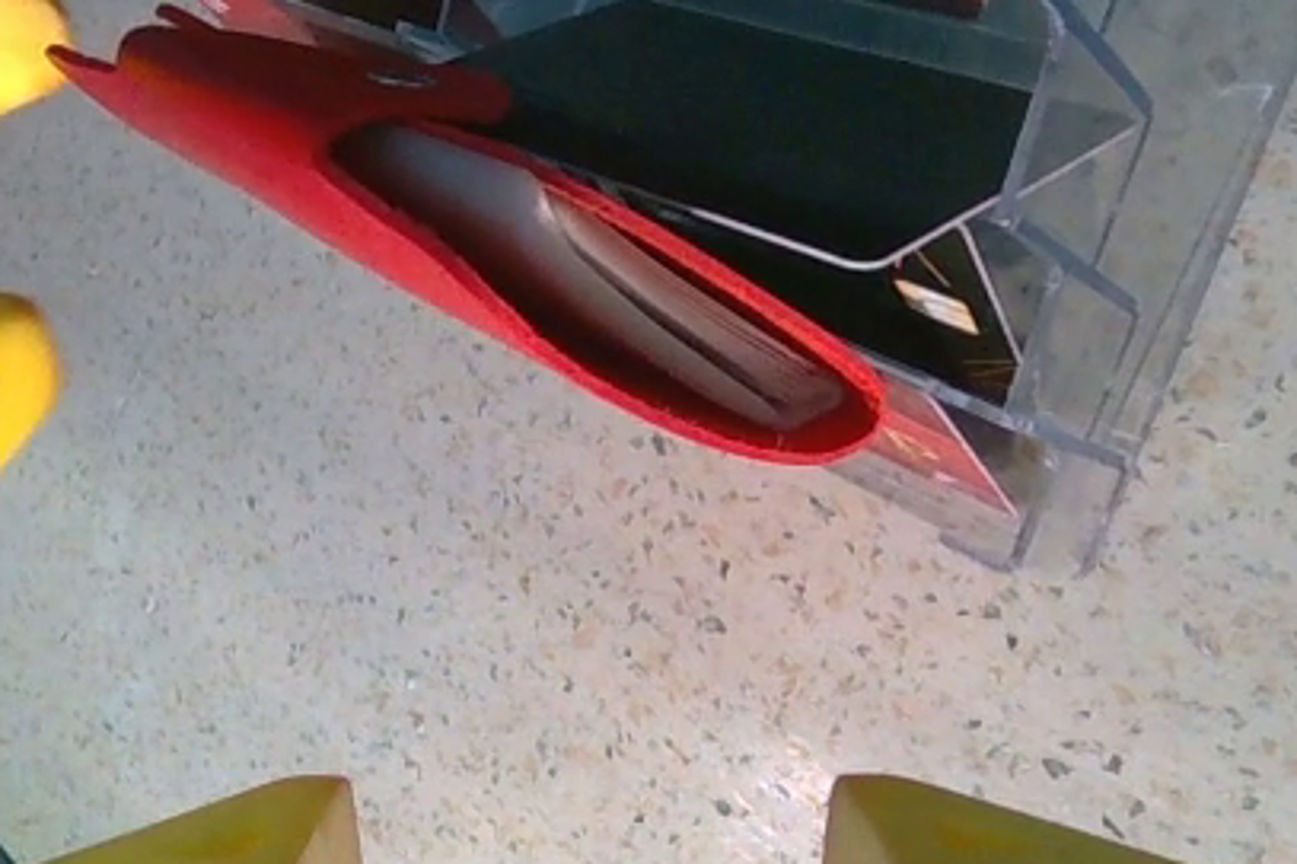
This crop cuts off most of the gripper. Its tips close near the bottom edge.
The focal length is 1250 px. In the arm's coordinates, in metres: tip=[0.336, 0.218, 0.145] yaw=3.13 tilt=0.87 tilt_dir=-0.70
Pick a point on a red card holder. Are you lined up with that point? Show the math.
Red card holder: at (259, 109)
Spot straight below the gripper: (1174, 622)
Error right in the picture ≈ -0.054 m
Error up in the picture ≈ 0.065 m
Picture right, in the arm's axes = (cos(yaw), sin(yaw)) = (cos(3.13), sin(3.13)) = (-1.000, 0.012)
Picture up, in the arm's axes = (-sin(yaw), cos(yaw)) = (-0.012, -1.000)
Move = error right × picture right + error up × picture up = -0.054 × (-1.000, 0.012) + 0.065 × (-0.012, -1.000) = (0.053, -0.066) m
Target = tip + move = (0.336, 0.218) + (0.053, -0.066) = (0.389, 0.152) m
Length of the move = √(0.053² + (-0.066)²) = 0.085 m
Lined up (within 0.02 m)? 0.085 ≥ 0.02, so no
